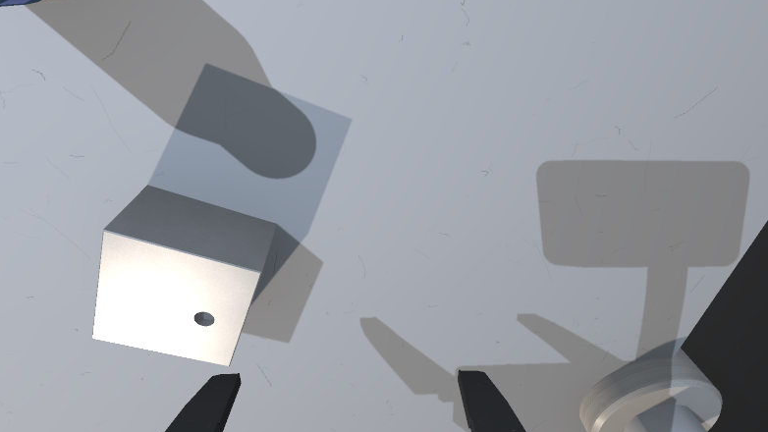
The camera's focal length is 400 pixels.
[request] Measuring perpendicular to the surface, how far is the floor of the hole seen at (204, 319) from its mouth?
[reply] 0.004 m.
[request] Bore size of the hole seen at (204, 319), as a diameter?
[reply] 0.009 m.
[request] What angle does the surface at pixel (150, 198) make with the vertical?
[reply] 0 degrees.
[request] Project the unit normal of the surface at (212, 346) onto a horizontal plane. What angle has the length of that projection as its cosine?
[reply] 90 degrees.
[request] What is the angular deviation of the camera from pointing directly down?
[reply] 31 degrees.
